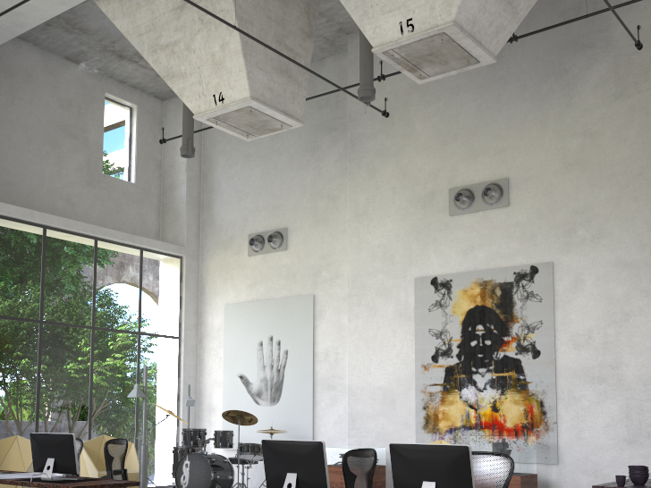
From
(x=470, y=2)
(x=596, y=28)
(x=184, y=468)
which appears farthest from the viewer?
(x=184, y=468)

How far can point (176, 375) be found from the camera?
36920 millimetres

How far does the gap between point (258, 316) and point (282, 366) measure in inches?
47.5

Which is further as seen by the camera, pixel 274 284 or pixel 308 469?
pixel 274 284

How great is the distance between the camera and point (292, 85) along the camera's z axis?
11832mm

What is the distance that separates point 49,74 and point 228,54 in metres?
6.07

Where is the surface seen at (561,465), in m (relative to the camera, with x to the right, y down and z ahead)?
(3.45, 3.23, 11.34)

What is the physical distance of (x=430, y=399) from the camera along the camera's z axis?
12.8m

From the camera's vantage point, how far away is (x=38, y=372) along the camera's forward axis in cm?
1354

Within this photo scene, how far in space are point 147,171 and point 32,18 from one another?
4.94 m

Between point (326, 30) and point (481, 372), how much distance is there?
693cm

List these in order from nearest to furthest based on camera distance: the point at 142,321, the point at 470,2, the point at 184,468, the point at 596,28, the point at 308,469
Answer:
the point at 308,469 < the point at 470,2 < the point at 596,28 < the point at 184,468 < the point at 142,321

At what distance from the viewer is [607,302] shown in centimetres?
1145

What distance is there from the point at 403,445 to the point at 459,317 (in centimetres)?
673

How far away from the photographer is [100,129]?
16.4 metres

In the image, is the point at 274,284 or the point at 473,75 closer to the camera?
the point at 473,75

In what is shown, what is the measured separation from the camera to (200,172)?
57.6ft

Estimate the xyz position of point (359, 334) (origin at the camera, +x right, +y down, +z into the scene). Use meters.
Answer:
(0.59, 1.60, 13.82)

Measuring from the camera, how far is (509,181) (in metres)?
12.7

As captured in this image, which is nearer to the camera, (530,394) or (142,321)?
(530,394)

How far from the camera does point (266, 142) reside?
16.6 metres

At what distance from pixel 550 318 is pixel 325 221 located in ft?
16.6

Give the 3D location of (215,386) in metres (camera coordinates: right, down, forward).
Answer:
(-2.30, 2.99, 16.22)
